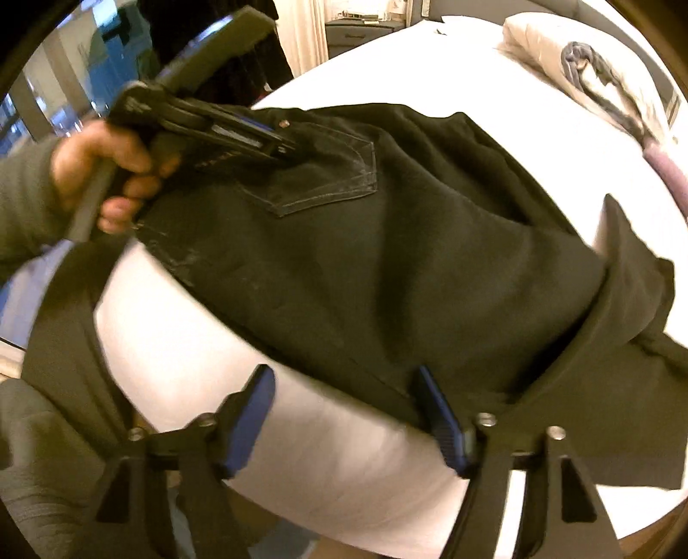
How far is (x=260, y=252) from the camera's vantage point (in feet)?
0.464
